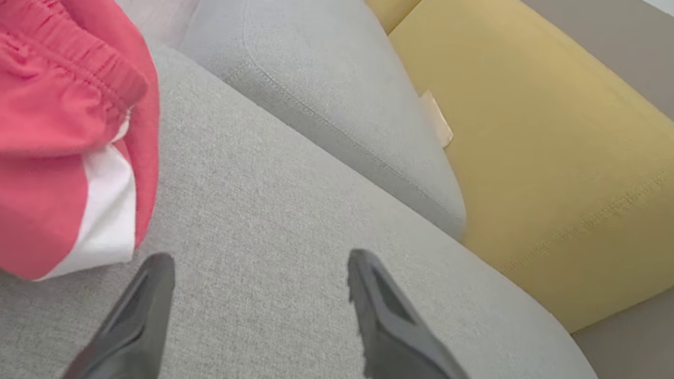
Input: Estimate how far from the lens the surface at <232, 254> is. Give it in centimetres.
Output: 25.7 centimetres.
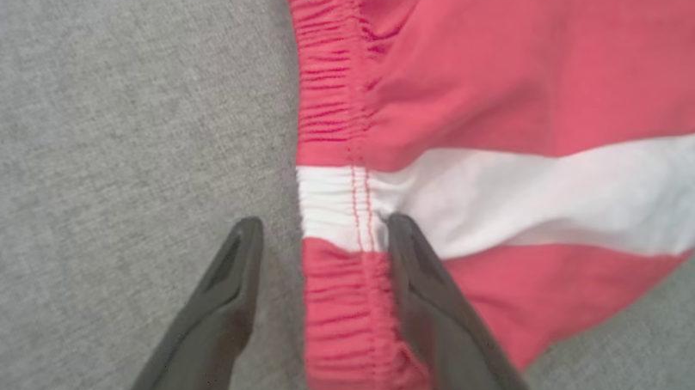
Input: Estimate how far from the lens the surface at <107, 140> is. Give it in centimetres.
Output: 10.2 centimetres.
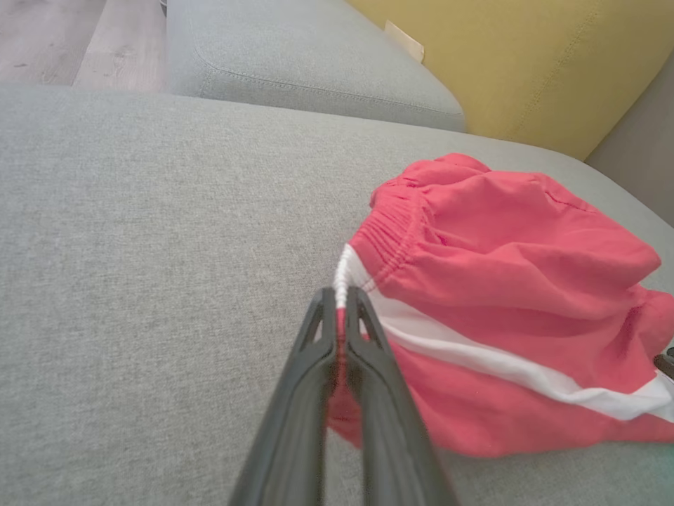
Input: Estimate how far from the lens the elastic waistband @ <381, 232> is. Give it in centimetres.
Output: 11.6 centimetres.
